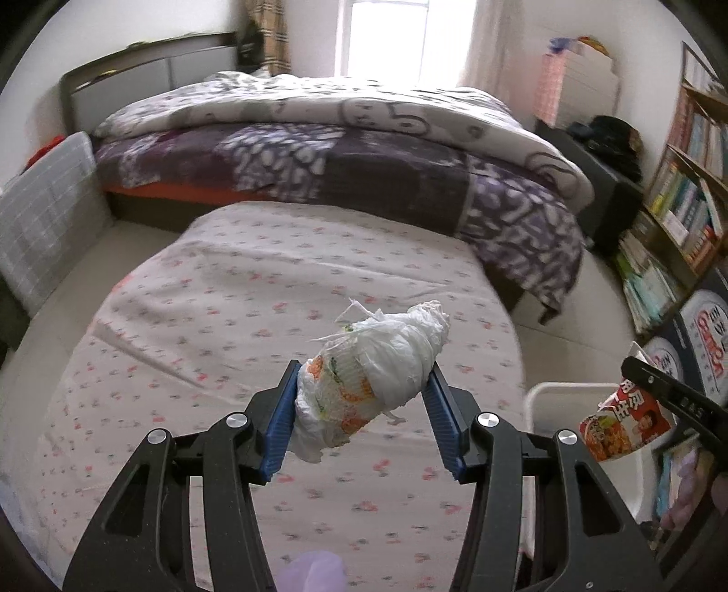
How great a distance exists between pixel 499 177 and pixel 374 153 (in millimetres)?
242

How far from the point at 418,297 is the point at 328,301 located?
0.369ft

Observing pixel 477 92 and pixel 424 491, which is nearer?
pixel 424 491

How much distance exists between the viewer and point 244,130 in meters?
0.577

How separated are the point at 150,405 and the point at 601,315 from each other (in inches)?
46.56

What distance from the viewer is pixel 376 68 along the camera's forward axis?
186.9cm

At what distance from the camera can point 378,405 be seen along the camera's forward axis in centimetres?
9.9

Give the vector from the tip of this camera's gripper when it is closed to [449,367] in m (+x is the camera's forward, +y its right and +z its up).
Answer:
(0.160, 0.094, -0.041)

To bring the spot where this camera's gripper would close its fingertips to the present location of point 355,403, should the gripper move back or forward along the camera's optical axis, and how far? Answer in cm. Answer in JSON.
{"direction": "back", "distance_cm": 3.2}

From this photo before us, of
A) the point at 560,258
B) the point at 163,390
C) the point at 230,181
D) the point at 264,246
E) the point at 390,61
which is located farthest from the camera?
the point at 390,61

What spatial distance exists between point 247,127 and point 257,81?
1287mm

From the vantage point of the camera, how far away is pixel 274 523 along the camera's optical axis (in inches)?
6.96

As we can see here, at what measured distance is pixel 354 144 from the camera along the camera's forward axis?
49.4 centimetres

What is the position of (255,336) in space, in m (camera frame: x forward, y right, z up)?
(0.303, -0.125, -0.043)

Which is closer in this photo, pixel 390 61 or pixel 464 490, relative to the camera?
pixel 464 490

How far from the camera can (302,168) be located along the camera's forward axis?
49.9cm

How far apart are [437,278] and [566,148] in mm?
1580

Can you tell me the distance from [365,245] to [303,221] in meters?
0.115

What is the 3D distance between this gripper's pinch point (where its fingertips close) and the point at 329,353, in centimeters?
3.0

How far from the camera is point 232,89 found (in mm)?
1200

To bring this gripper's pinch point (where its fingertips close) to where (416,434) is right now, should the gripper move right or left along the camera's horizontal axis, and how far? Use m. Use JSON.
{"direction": "right", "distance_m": 0.050}

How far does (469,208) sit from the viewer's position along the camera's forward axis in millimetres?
450

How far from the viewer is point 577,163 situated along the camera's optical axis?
3.374ft

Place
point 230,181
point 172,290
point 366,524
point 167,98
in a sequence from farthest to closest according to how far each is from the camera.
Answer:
point 167,98, point 230,181, point 172,290, point 366,524

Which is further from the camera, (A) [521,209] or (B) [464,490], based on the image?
(A) [521,209]

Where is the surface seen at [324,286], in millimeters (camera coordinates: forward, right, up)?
(350, -49, 15)

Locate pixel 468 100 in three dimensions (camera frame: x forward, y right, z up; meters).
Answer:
(1.053, 0.512, 0.965)
